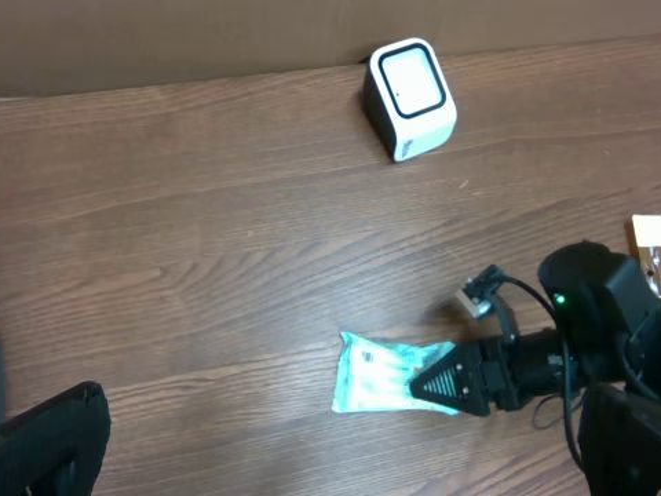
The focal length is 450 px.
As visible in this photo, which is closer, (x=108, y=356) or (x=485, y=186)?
(x=108, y=356)

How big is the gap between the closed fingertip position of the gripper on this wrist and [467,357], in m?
0.338

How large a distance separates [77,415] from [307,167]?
514mm

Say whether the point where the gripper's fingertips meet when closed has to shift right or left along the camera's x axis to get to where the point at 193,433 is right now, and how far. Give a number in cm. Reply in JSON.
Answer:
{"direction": "left", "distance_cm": 14.2}

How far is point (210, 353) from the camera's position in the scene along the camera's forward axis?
0.491 metres

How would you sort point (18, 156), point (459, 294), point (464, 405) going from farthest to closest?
1. point (18, 156)
2. point (459, 294)
3. point (464, 405)

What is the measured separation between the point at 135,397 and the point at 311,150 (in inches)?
14.03

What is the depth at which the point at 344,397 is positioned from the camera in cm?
48.7

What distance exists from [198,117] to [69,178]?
0.174m

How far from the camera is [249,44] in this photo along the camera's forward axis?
0.581 metres

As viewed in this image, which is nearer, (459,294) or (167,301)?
(459,294)

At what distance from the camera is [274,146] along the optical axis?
0.586 m

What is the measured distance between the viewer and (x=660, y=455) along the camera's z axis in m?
0.068

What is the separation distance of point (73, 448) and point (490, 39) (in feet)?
2.392

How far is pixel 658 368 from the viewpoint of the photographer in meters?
0.330

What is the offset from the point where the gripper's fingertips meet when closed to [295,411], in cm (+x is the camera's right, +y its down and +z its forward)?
(-3.8, 14.1, 38.4)

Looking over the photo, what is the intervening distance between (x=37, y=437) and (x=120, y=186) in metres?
0.527

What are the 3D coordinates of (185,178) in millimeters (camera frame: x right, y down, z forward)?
(-180, -86, 558)

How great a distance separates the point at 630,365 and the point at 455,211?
28.9 centimetres

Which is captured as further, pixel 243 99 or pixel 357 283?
pixel 243 99

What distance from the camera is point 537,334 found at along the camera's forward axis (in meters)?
0.407

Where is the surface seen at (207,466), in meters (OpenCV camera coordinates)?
(-0.125, 0.222, 0.454)

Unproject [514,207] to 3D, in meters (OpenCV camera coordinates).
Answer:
(0.245, -0.054, 0.590)

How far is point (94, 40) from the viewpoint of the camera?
53.5cm

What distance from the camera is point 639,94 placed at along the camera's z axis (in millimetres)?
679

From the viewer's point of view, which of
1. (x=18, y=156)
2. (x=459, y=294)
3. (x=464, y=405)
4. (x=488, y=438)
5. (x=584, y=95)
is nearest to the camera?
(x=464, y=405)

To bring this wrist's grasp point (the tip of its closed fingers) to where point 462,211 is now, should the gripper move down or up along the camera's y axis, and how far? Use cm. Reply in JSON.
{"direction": "up", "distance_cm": 8.2}
